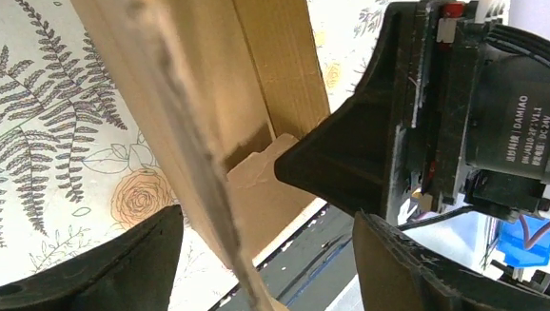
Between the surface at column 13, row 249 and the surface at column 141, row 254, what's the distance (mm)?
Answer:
136
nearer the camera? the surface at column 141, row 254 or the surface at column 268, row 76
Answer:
surface at column 141, row 254
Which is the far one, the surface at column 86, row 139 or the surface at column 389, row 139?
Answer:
surface at column 86, row 139
